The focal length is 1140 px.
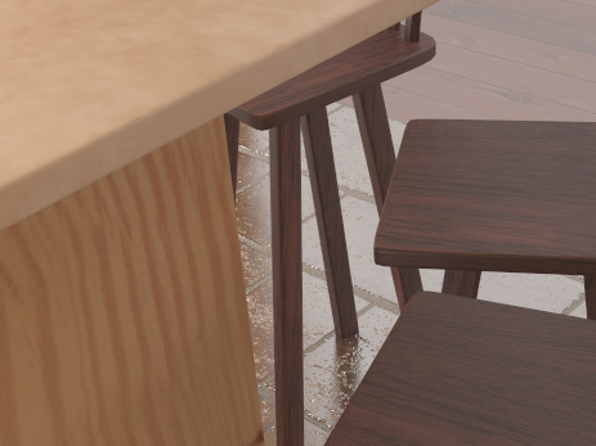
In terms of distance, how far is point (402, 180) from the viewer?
171 centimetres

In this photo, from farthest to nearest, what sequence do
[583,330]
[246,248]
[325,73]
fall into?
[246,248] → [325,73] → [583,330]

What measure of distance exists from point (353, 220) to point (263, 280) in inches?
14.6

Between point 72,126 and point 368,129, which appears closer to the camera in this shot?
point 72,126

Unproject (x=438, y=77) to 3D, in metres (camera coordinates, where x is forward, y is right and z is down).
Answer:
(4.02, 0.48, -0.50)

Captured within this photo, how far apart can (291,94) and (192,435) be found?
0.62 meters

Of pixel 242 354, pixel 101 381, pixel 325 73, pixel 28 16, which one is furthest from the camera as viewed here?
pixel 325 73

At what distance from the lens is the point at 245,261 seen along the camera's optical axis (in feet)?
10.2

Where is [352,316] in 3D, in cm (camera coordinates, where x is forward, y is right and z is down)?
(277, 13, 23)

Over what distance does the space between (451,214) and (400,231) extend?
8 centimetres

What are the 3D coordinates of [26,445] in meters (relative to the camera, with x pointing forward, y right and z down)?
(1.53, -0.37, 0.30)

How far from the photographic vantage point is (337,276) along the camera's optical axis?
8.77ft

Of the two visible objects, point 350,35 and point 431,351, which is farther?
point 431,351

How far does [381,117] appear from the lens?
87.2 inches

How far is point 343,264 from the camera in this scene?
2.66m

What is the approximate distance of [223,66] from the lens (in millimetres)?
1118

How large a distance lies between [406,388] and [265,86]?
393 millimetres

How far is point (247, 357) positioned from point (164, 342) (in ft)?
0.66

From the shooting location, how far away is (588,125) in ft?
5.94

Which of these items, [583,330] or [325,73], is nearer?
[583,330]

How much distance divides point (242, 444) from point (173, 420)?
19 centimetres

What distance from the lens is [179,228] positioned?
1622mm

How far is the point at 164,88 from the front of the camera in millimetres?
1086
